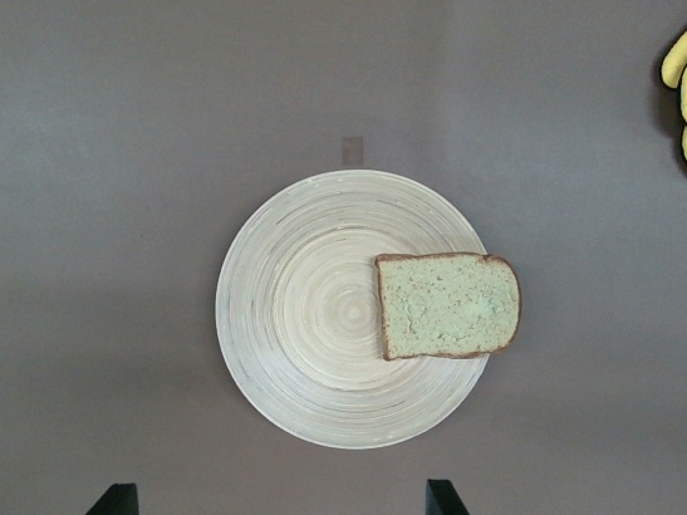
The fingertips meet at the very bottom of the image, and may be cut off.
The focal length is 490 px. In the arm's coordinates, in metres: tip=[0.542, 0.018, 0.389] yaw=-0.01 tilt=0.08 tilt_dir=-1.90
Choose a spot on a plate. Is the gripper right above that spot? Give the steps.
Plate: at (299, 310)
Where the gripper would land: (315, 304)
Offset right in the picture ~ -0.018 m
Offset up in the picture ~ -0.006 m
Picture right, in the arm's axes = (cos(yaw), sin(yaw)) = (cos(-0.01), sin(-0.01)) = (1.000, -0.010)
Picture up, in the arm's axes = (-sin(yaw), cos(yaw)) = (0.010, 1.000)
Move = offset right * picture right + offset up * picture up = -0.018 * (1.000, -0.010) + (-0.006) * (0.010, 1.000) = (-0.018, -0.006) m
Target = tip + move = (0.542, 0.018) + (-0.018, -0.006) = (0.524, 0.012) m
Distance to move = sqrt((-0.018)**2 + (-0.006)**2) = 0.019 m
Lined up (within 0.02 m)? 0.019 < 0.02, so yes
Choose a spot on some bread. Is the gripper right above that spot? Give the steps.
Bread: at (450, 304)
Where the gripper would land: (315, 304)
Offset right in the picture ~ 0.141 m
Offset up in the picture ~ 0.004 m
Picture right, in the arm's axes = (cos(yaw), sin(yaw)) = (cos(-0.01), sin(-0.01)) = (1.000, -0.010)
Picture up, in the arm's axes = (-sin(yaw), cos(yaw)) = (0.010, 1.000)
Move = offset right * picture right + offset up * picture up = 0.141 * (1.000, -0.010) + 0.004 * (0.010, 1.000) = (0.141, 0.003) m
Target = tip + move = (0.542, 0.018) + (0.141, 0.003) = (0.683, 0.021) m
Distance to move = sqrt(0.141**2 + 0.003**2) = 0.141 m
Lined up (within 0.02 m)? 0.141 >= 0.02, so no
